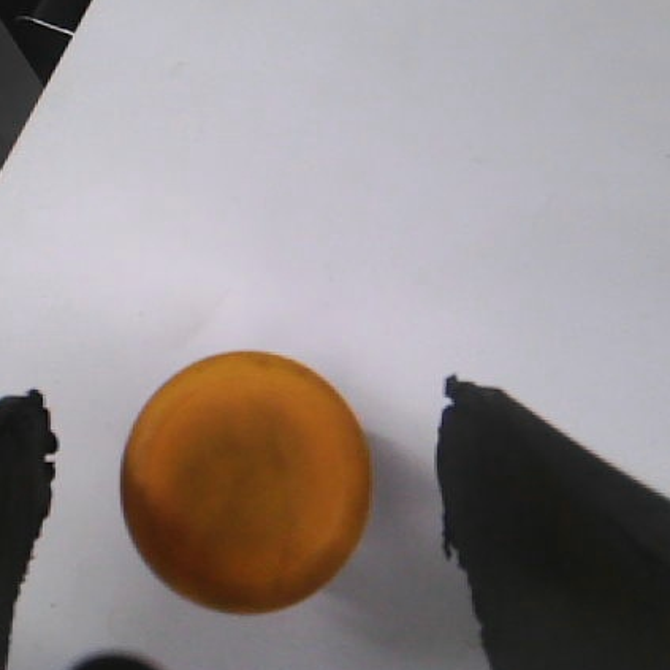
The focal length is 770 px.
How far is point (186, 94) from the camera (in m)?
0.22
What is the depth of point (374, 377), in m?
0.19
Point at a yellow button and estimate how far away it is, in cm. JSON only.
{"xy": [246, 471], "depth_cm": 11.6}
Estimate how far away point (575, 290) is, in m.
0.20
